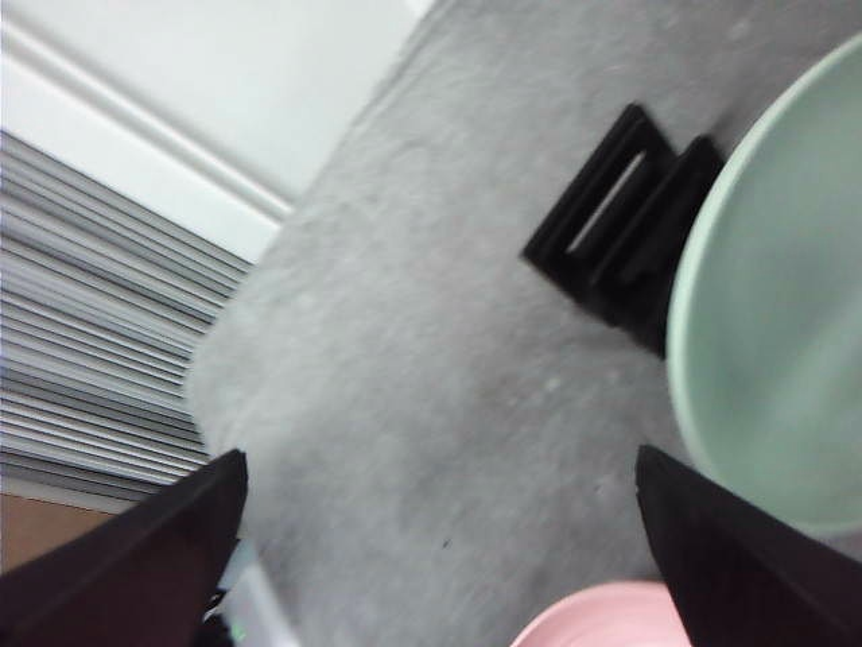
sensor-to-pink plate at (621, 613) distance = 32.4 cm
the pink plate at (621, 613) side-to-side offset from the gripper axis = 9.5 cm right
lateral gap from the jaws to the green plate at (764, 320) = 12.5 cm right
